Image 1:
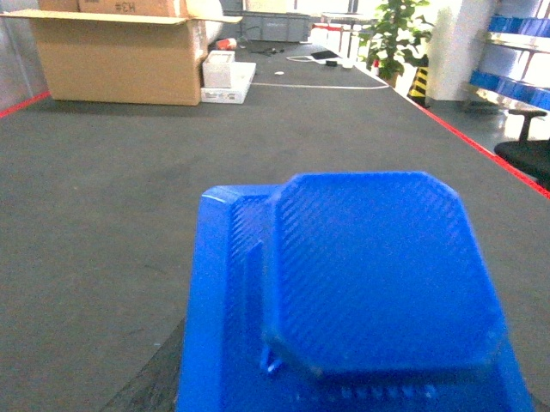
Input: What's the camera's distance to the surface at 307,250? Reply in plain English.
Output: The surface at 307,250 has a depth from the camera of 7.0 centimetres.
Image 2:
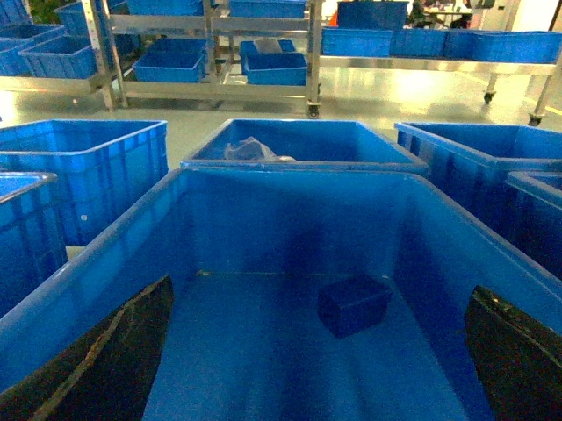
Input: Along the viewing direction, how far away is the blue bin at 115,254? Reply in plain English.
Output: The camera depth at the blue bin at 115,254 is 27.4 centimetres.
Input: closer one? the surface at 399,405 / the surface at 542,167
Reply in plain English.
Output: Checking the surface at 399,405 against the surface at 542,167, the one with less depth is the surface at 399,405.
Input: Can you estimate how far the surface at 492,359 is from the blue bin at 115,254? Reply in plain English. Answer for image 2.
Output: In the real scene, the blue bin at 115,254 and the surface at 492,359 are separated by 26.3 centimetres, point to point.
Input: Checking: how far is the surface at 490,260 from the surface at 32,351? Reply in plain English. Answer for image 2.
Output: A string stretched from the surface at 490,260 to the surface at 32,351 would measure 31.4 centimetres.
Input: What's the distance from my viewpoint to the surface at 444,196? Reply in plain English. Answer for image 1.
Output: The depth of the surface at 444,196 is 7.8 centimetres.
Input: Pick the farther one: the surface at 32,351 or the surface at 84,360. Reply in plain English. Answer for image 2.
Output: Comparing the surface at 84,360 and the surface at 32,351, the more distant object is the surface at 32,351.
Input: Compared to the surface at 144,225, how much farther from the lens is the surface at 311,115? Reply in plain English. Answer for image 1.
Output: Subtracting the depth of the surface at 144,225 from that of the surface at 311,115 gives 55.4 centimetres.
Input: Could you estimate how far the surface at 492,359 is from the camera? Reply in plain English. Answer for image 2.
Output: Along the camera's viewing axis, the surface at 492,359 is 8.8 centimetres out.
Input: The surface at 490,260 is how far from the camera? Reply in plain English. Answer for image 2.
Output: The estimated depth of the surface at 490,260 from the camera is 28.3 centimetres.
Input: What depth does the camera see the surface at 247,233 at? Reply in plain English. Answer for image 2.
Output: In camera coordinates, the surface at 247,233 has a depth of 49.5 centimetres.
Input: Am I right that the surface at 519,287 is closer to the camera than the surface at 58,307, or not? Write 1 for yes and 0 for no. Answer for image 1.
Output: 0
